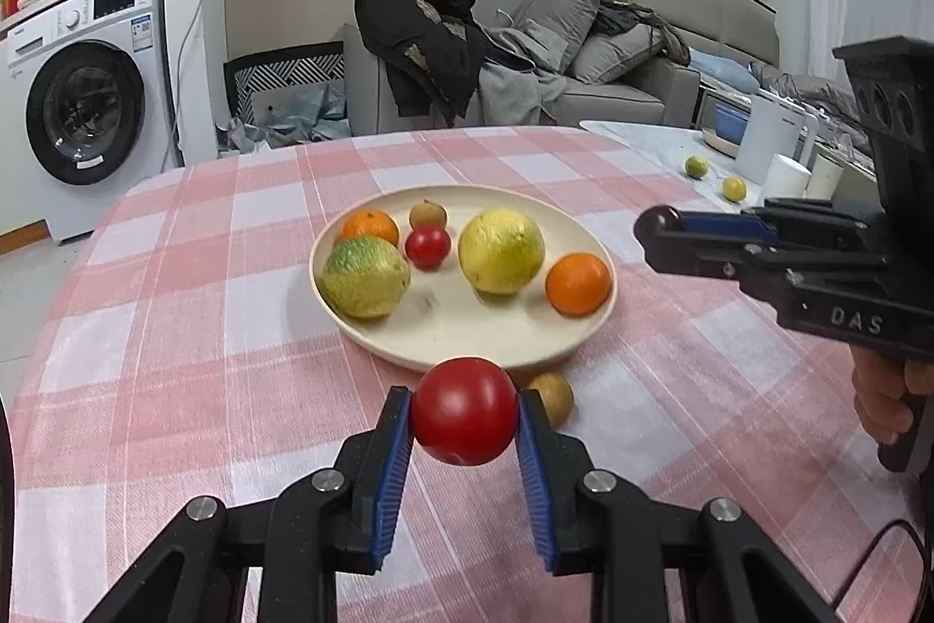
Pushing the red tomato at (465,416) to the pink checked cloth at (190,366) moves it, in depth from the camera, farther
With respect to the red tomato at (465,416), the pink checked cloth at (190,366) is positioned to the left in the frame.
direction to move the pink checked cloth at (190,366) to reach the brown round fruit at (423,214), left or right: right
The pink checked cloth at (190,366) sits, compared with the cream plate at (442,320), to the left in the photo.
